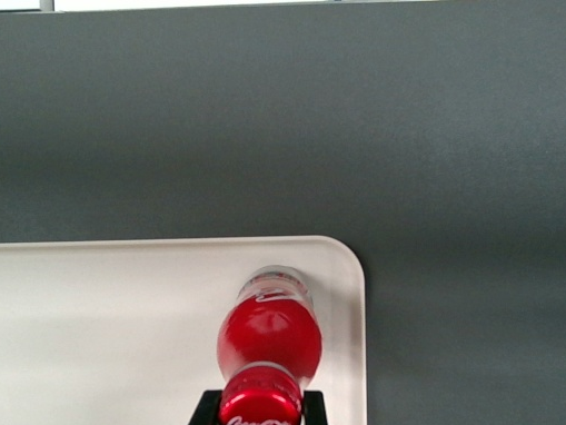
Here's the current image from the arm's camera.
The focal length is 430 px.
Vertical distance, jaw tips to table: 6.8 inches.
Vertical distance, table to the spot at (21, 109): 0.0 inches.
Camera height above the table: 12.9 inches.
